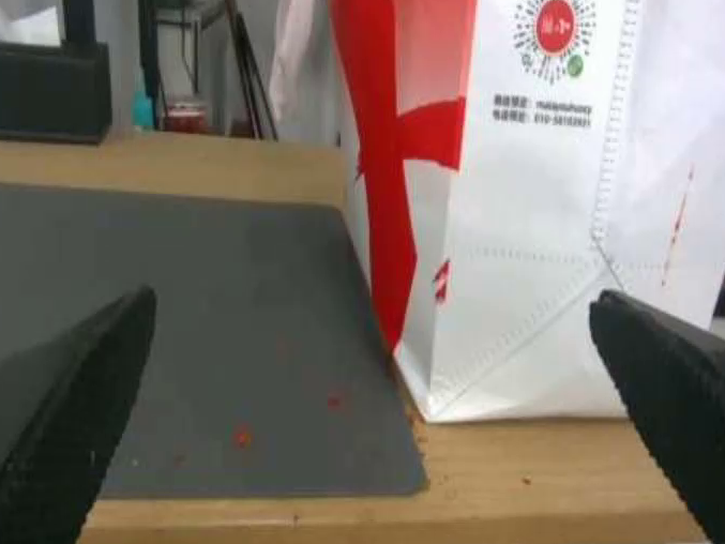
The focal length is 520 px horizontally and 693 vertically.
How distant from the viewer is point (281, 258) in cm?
51.0

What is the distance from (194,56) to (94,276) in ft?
5.305

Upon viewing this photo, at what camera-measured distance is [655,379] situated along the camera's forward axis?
0.101 m

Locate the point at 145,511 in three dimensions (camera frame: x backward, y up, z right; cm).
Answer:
(-25.9, -9.3, -11.3)

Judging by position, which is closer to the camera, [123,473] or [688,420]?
[688,420]

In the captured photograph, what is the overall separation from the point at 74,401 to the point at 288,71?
29.5cm

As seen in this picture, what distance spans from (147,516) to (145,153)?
1.800 feet

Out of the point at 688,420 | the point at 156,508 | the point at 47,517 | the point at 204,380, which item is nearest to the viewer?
the point at 47,517

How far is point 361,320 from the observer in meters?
0.435

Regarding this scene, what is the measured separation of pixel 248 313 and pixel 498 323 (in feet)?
0.658

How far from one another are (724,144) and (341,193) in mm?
460

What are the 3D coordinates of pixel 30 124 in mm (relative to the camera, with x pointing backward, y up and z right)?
(-682, 150, -451)

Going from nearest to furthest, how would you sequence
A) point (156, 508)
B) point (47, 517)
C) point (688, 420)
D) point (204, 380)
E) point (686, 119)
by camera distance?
point (47, 517), point (688, 420), point (156, 508), point (686, 119), point (204, 380)

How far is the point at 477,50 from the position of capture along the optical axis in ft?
0.932

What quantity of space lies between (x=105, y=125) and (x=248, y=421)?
0.570 meters

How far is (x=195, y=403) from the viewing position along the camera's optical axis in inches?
12.78

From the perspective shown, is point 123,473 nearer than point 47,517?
No

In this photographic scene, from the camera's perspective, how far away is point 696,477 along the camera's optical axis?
0.092 metres

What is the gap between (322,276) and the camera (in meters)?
0.492

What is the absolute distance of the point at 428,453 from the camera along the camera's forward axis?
1.044 ft

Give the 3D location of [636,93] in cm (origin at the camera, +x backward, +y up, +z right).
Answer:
(-29.4, 7.2, 14.8)

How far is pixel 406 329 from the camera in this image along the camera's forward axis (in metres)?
0.348

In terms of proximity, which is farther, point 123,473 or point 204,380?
point 204,380
